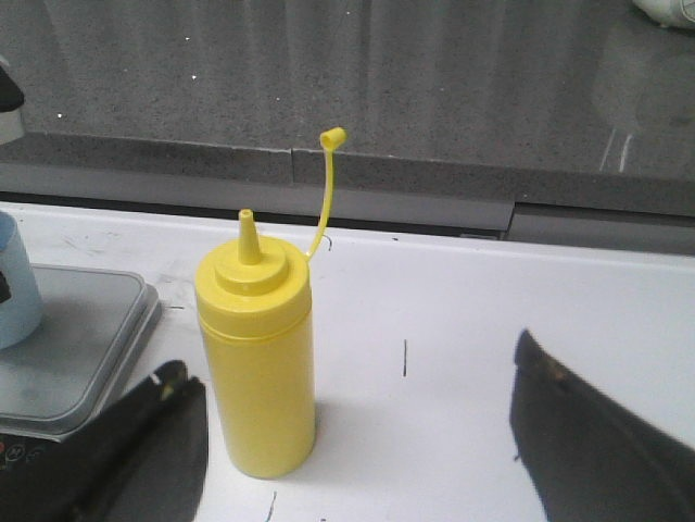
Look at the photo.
- Imagine a barrier running down the right edge of the frame. Which would be nearer to it sideways, the cup located at <20, 299> or the bottle located at <252, 282>?
- the bottle
- If tape were laid horizontally from the left edge of the picture, which would it reach only using more tape, the cup located at <20, 299> or the bottle located at <252, 282>?
- the bottle
